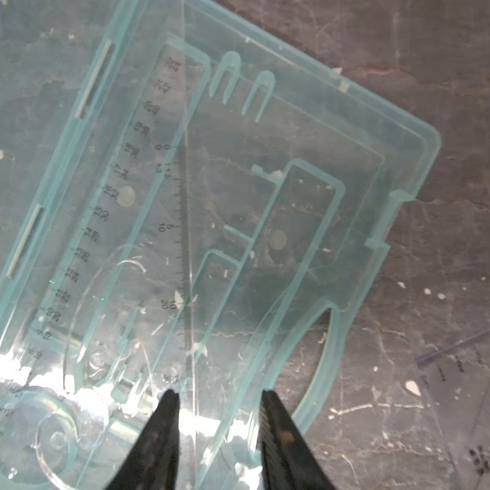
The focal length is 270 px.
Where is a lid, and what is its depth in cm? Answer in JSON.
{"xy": [233, 172], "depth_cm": 13.4}
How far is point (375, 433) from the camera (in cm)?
14.1
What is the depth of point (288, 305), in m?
0.138
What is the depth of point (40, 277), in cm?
13.7
